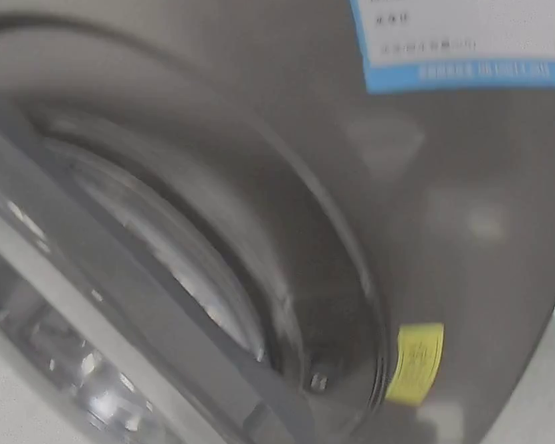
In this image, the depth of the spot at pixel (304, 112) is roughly 0.12 meters.
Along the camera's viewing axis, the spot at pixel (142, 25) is 0.11 meters out.
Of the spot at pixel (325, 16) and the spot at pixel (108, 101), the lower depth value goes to the spot at pixel (325, 16).
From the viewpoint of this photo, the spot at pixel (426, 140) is 0.11 meters away.
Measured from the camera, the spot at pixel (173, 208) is 0.16 meters away.
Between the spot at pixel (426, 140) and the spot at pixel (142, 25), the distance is 0.10 meters.
